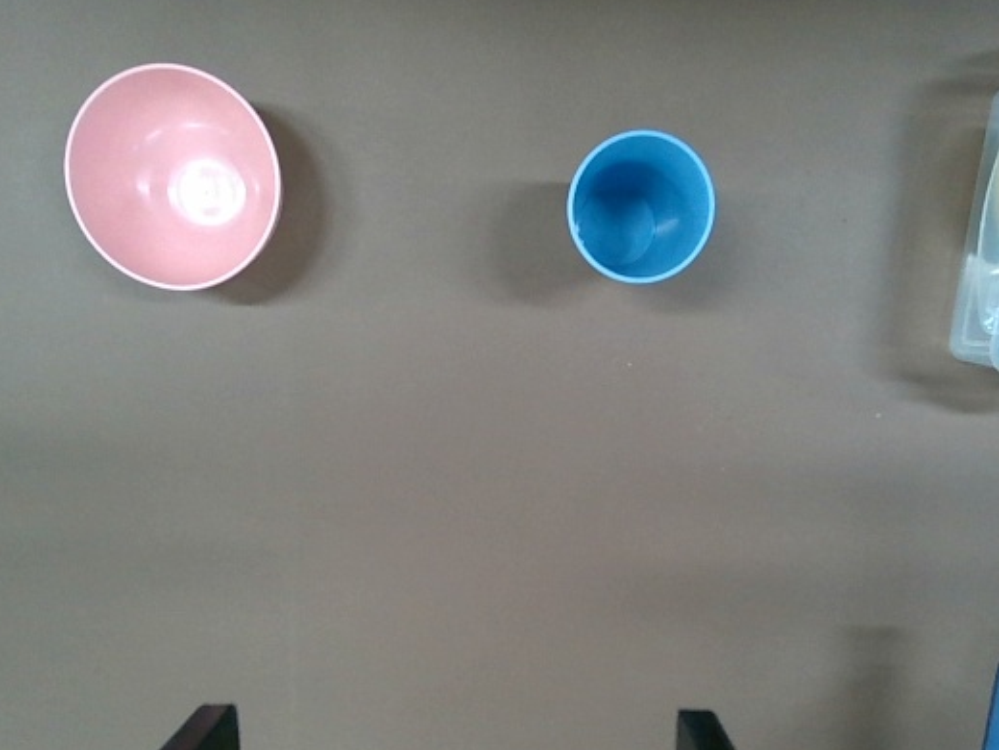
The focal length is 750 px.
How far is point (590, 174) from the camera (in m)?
0.45
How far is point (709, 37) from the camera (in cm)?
49.4
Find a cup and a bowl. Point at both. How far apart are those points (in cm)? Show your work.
Cup: pixel (644, 187), depth ≈ 48.9 cm
Bowl: pixel (173, 183), depth ≈ 50.3 cm
Difference in the image plane ≈ 31.8 cm
Depth difference = 50.3 − 48.9 = 1.4 cm
Straight-line distance = √(difference in the image plane² + depth difference²) = √(31.8² + 1.4²) = 31.8 cm
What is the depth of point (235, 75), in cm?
49.9
